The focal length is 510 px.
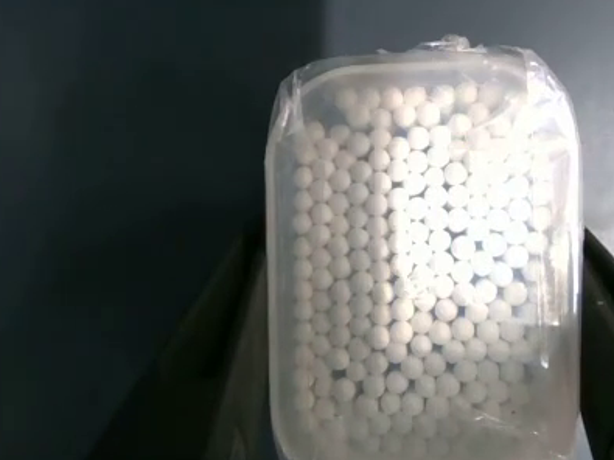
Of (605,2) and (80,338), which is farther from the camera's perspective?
(80,338)

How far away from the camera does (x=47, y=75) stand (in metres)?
0.224

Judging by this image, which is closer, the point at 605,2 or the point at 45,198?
the point at 605,2

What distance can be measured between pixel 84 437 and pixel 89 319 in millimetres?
50

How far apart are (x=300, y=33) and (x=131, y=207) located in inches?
3.85

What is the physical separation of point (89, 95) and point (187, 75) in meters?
0.043

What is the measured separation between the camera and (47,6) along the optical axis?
22.6cm

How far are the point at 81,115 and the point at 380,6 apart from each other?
0.128 m

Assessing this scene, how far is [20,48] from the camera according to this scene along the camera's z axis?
0.741 feet

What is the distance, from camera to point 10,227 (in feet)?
0.753

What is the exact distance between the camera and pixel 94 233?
0.737 feet

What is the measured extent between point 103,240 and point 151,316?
0.123ft

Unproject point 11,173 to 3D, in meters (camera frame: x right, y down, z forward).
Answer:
(-0.120, -0.023, 0.228)

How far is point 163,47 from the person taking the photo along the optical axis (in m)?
0.214

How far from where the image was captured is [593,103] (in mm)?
168

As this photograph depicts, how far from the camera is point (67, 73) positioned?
223mm

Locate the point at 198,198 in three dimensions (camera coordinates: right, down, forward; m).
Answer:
(-0.043, -0.012, 0.212)

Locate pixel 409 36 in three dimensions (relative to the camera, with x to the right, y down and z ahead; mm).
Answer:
(38, -71, 187)

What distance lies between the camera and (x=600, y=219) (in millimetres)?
170

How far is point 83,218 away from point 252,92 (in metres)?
0.089
